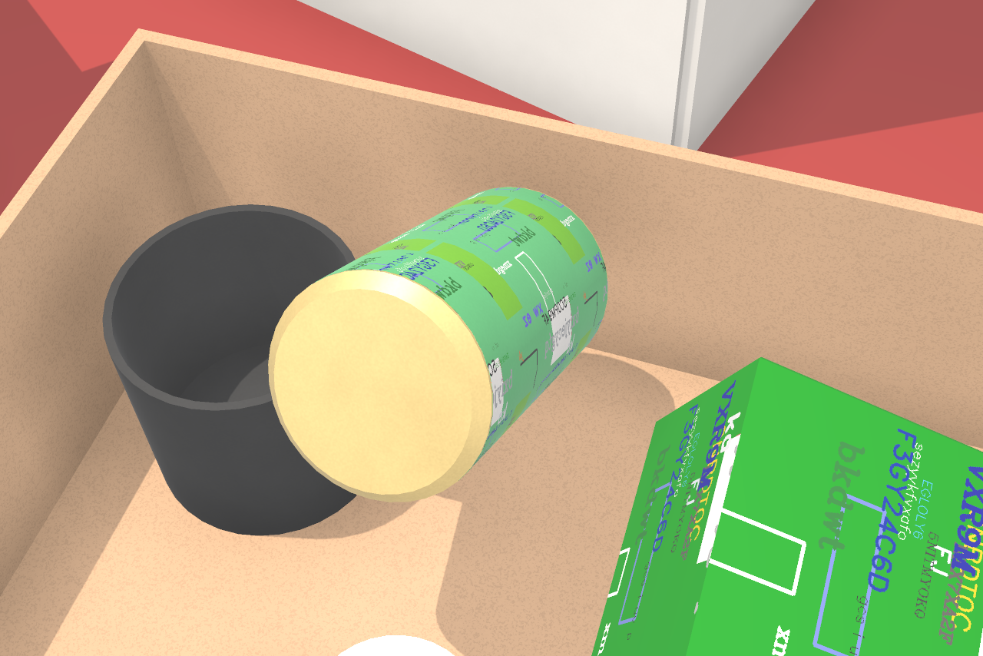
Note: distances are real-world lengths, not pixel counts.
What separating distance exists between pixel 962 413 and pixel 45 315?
331 millimetres

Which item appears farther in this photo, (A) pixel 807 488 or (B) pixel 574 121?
(B) pixel 574 121

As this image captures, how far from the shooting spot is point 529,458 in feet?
1.662

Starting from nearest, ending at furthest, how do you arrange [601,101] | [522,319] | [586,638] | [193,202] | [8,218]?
[522,319], [8,218], [586,638], [193,202], [601,101]

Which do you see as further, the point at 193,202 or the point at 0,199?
the point at 0,199

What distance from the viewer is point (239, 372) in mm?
529

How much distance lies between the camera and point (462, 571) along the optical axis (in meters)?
0.479

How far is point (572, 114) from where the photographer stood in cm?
61.3

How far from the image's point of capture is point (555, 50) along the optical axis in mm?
589

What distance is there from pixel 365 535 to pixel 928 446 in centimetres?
21.6

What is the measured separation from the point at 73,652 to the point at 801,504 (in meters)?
0.266

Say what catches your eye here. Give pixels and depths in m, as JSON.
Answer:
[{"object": "can", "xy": [436, 342], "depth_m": 0.344}]

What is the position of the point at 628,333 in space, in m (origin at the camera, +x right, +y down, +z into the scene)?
(0.053, 0.002, 0.521)

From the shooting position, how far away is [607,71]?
579mm

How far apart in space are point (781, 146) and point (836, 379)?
14.6 cm

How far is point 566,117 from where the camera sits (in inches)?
24.31

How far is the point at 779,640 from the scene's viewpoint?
324mm

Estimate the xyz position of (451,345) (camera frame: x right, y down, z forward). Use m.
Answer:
(-0.010, 0.004, 0.343)
